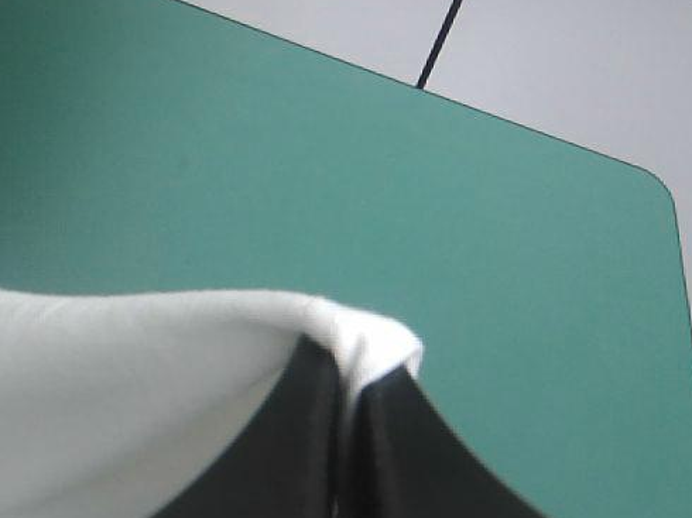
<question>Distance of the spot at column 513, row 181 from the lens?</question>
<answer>I'd say 55.7 centimetres.</answer>
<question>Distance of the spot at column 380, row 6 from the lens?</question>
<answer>I'd say 172.5 centimetres.</answer>
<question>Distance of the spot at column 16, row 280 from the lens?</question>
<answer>I'd say 39.3 centimetres.</answer>
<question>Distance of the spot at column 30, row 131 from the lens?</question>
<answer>I'd say 43.4 centimetres.</answer>
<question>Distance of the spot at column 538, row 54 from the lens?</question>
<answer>I'd say 184.4 centimetres.</answer>
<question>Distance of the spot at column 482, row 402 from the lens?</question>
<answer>I'd say 46.1 centimetres.</answer>
